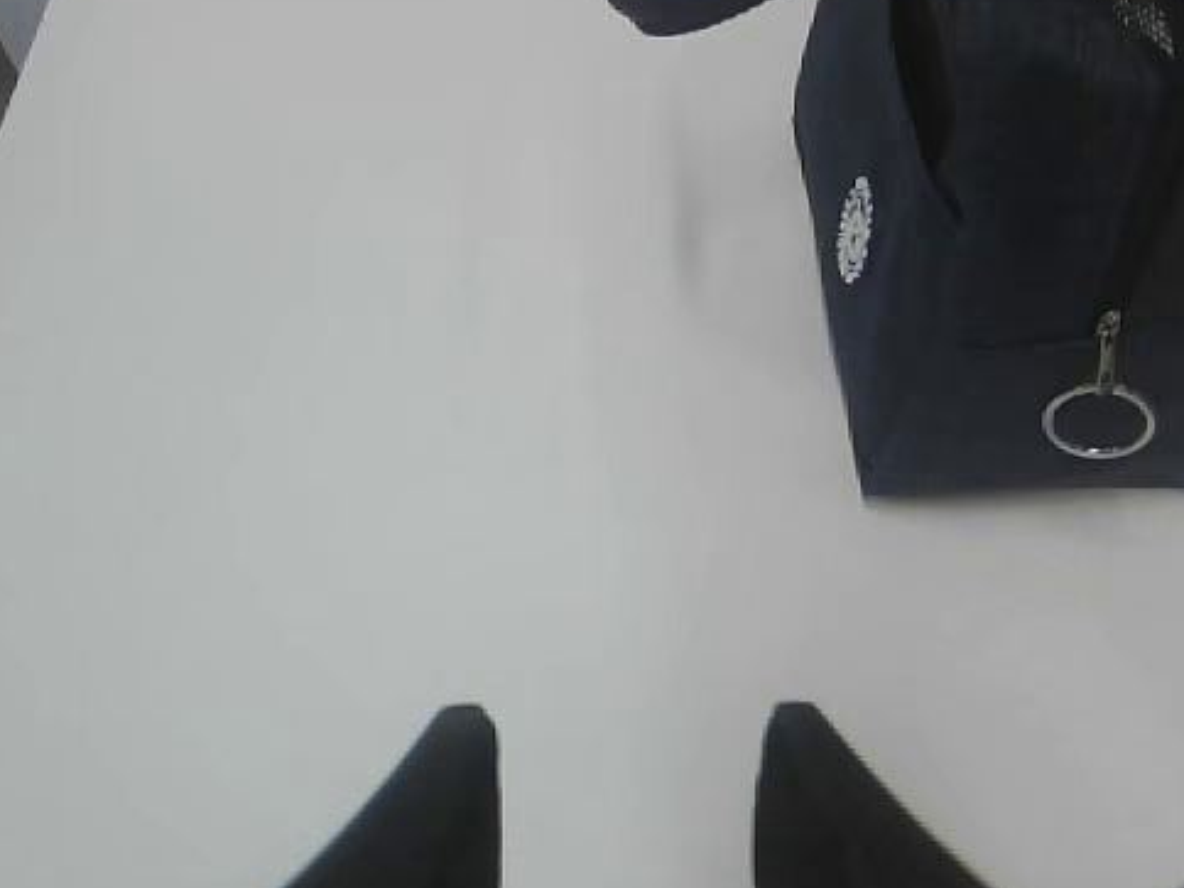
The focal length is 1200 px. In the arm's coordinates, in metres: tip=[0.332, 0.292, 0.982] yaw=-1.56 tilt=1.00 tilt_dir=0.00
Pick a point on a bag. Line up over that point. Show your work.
Bag: at (1043, 195)
Spot straight below the gripper: below the picture
Error right in the picture ≈ 0.094 m
Error up in the picture ≈ 0.168 m
Picture right, in the arm's axes = (cos(yaw), sin(yaw)) = (cos(-1.56), sin(-1.56)) = (0.011, -1.000)
Picture up, in the arm's axes = (-sin(yaw), cos(yaw)) = (1.000, 0.011)
Move = error right * picture right + error up * picture up = 0.094 * (0.011, -1.000) + 0.168 * (1.000, 0.011) = (0.169, -0.092) m
Target = tip + move = (0.332, 0.292) + (0.169, -0.092) = (0.501, 0.200) m
Length of the move = sqrt(0.169^2 + (-0.092)^2) = 0.192 m
Lined up before moving (within 0.02 m)? 0.192 >= 0.02, so no
